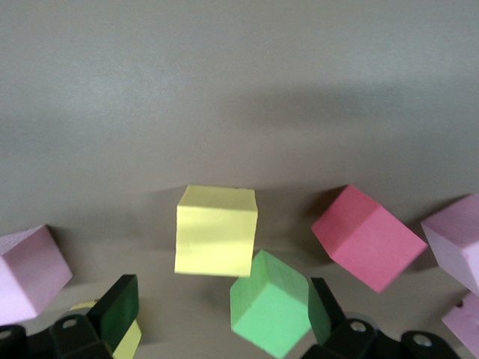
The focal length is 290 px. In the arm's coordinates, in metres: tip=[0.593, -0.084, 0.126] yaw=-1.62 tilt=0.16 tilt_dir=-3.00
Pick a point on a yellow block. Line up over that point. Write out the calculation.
Yellow block: at (217, 217)
Spot straight below the gripper: (226, 237)
Offset right in the picture ≈ -0.006 m
Offset up in the picture ≈ 0.018 m
Picture right, in the arm's axes = (cos(yaw), sin(yaw)) = (cos(-1.62), sin(-1.62)) = (-0.049, -0.999)
Picture up, in the arm's axes = (-sin(yaw), cos(yaw)) = (0.999, -0.049)
Move = offset right · picture right + offset up · picture up = -0.006 · (-0.049, -0.999) + 0.018 · (0.999, -0.049) = (0.018, 0.005) m
Goal = tip + move = (0.593, -0.084) + (0.018, 0.005) = (0.611, -0.079) m
Distance to move = √(0.018² + 0.005²) = 0.019 m
Already lined up (within 0.02 m)? 0.019 < 0.02, so yes
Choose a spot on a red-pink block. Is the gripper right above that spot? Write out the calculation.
Red-pink block: at (360, 235)
Spot straight below the gripper: (226, 237)
Offset right in the picture ≈ 0.110 m
Offset up in the picture ≈ -0.003 m
Picture right, in the arm's axes = (cos(yaw), sin(yaw)) = (cos(-1.62), sin(-1.62)) = (-0.049, -0.999)
Picture up, in the arm's axes = (-sin(yaw), cos(yaw)) = (0.999, -0.049)
Move = offset right · picture right + offset up · picture up = 0.110 · (-0.049, -0.999) + (-0.003) · (0.999, -0.049) = (-0.008, -0.110) m
Goal = tip + move = (0.593, -0.084) + (-0.008, -0.110) = (0.585, -0.194) m
Distance to move = √((-0.008)² + (-0.110)²) = 0.110 m
Lined up (within 0.02 m)? 0.110 ≥ 0.02, so no
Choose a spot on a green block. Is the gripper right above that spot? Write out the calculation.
Green block: at (268, 299)
Spot straight below the gripper: (226, 237)
Offset right in the picture ≈ 0.035 m
Offset up in the picture ≈ -0.061 m
Picture right, in the arm's axes = (cos(yaw), sin(yaw)) = (cos(-1.62), sin(-1.62)) = (-0.049, -0.999)
Picture up, in the arm's axes = (-sin(yaw), cos(yaw)) = (0.999, -0.049)
Move = offset right · picture right + offset up · picture up = 0.035 · (-0.049, -0.999) + (-0.061) · (0.999, -0.049) = (-0.063, -0.032) m
Goal = tip + move = (0.593, -0.084) + (-0.063, -0.032) = (0.530, -0.116) m
Distance to move = √((-0.063)² + (-0.032)²) = 0.071 m
Lined up (within 0.02 m)? 0.071 ≥ 0.02, so no
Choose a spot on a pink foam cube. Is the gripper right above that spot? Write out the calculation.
Pink foam cube: at (451, 229)
Spot straight below the gripper: (226, 237)
Offset right in the picture ≈ 0.212 m
Offset up in the picture ≈ -0.014 m (measured parallel to the ground, though from here the point appears above the landing spot)
Picture right, in the arm's axes = (cos(yaw), sin(yaw)) = (cos(-1.62), sin(-1.62)) = (-0.049, -0.999)
Picture up, in the arm's axes = (-sin(yaw), cos(yaw)) = (0.999, -0.049)
Move = offset right · picture right + offset up · picture up = 0.212 · (-0.049, -0.999) + (-0.014) · (0.999, -0.049) = (-0.024, -0.211) m
Goal = tip + move = (0.593, -0.084) + (-0.024, -0.211) = (0.569, -0.295) m
Distance to move = √((-0.024)² + (-0.211)²) = 0.212 m
Lined up (within 0.02 m)? 0.212 ≥ 0.02, so no
